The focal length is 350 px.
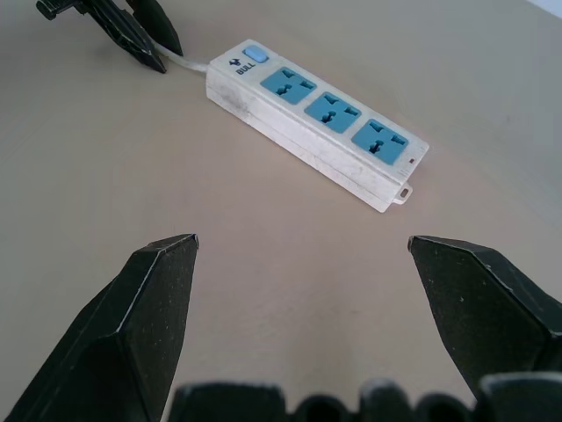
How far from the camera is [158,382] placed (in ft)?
0.229

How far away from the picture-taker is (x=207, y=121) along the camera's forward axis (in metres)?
0.296

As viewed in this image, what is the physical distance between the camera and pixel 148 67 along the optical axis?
317mm

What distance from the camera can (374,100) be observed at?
0.351 m

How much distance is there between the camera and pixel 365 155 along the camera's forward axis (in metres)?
0.251

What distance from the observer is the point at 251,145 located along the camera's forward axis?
0.291 metres

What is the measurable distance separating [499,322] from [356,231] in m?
0.198

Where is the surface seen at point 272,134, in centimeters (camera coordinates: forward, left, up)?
(28.7, 0.3, 6.2)

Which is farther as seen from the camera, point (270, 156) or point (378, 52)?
point (378, 52)

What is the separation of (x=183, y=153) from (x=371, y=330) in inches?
7.36

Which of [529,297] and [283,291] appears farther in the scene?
[283,291]

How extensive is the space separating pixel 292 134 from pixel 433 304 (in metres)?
0.202

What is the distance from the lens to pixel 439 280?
87mm

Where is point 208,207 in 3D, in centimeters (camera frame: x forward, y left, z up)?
(25.0, 4.8, 0.2)

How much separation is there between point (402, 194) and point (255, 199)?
0.405 ft

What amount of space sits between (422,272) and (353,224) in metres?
0.171

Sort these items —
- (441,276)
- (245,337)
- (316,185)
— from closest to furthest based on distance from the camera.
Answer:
(441,276)
(245,337)
(316,185)

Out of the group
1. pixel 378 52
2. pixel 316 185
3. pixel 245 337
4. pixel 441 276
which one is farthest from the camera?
pixel 378 52

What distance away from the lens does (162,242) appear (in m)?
0.091

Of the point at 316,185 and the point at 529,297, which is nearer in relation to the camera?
the point at 529,297

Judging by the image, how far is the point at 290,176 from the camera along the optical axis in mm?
281

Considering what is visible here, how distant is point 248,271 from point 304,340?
0.185ft

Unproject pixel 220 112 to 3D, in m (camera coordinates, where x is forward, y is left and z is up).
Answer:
(0.305, 0.048, 0.086)
